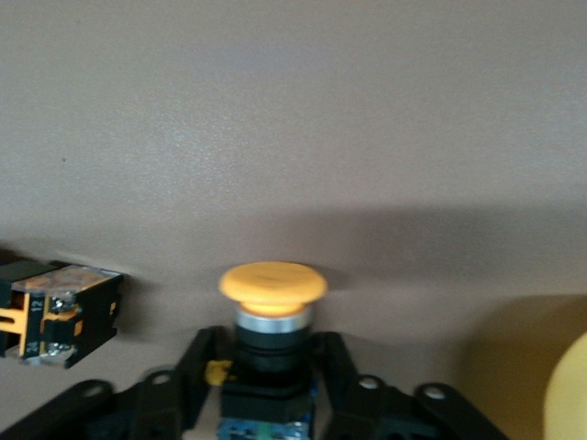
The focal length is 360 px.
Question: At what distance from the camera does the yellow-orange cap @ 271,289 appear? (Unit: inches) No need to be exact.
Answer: approximately 5in

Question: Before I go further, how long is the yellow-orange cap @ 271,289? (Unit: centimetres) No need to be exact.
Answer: approximately 4cm

